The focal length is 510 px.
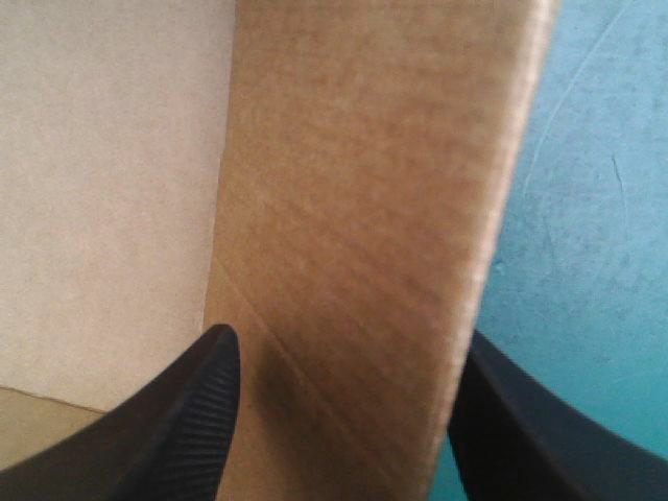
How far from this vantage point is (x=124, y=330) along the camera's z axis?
20.4cm

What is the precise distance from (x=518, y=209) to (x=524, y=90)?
0.382ft

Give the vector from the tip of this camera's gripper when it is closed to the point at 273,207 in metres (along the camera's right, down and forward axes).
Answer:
(-0.017, -0.037, 0.010)

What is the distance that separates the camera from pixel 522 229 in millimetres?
176

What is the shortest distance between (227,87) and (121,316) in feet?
0.322

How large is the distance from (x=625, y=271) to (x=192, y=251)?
0.498 ft

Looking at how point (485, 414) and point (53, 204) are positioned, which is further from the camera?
point (53, 204)

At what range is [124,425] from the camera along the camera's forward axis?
0.078 metres

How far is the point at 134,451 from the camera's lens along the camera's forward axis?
0.231 feet

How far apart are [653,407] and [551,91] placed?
117 millimetres

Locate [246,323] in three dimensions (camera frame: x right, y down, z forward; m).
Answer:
(-0.025, 0.028, 0.149)

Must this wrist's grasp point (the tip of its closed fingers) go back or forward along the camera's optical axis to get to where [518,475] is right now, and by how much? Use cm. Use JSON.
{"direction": "back", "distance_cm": 4.5}

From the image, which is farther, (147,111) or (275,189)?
(147,111)

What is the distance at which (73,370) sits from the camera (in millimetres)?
210

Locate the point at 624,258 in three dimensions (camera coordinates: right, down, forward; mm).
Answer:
(97, 11, 174)

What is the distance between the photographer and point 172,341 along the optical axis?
20.2cm

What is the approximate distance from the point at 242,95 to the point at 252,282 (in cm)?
5.8

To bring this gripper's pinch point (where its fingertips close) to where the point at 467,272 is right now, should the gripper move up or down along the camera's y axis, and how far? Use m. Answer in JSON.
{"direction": "up", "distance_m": 0.026}

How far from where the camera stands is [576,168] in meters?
0.170

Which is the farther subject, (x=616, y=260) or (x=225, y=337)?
(x=616, y=260)

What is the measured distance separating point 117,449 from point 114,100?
14.4 cm

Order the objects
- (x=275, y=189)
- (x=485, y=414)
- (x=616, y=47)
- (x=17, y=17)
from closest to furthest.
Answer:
1. (x=485, y=414)
2. (x=275, y=189)
3. (x=616, y=47)
4. (x=17, y=17)

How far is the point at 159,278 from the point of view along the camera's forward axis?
0.646 ft

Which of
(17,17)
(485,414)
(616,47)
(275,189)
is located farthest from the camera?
(17,17)

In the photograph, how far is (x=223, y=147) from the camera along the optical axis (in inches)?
7.19

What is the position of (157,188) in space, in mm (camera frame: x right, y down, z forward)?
(-64, -14, 190)

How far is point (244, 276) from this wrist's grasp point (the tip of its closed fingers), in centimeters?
4.5
